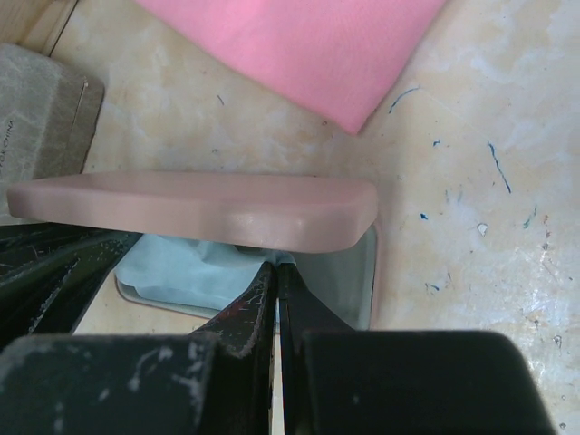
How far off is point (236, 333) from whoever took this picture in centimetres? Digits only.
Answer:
7.7
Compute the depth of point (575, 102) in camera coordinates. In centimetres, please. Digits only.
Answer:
14.8
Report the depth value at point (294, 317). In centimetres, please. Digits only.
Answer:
8.8
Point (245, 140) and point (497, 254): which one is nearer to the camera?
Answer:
point (497, 254)
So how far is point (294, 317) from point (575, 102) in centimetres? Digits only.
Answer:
15.2
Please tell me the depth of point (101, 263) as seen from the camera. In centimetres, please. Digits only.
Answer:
17.9
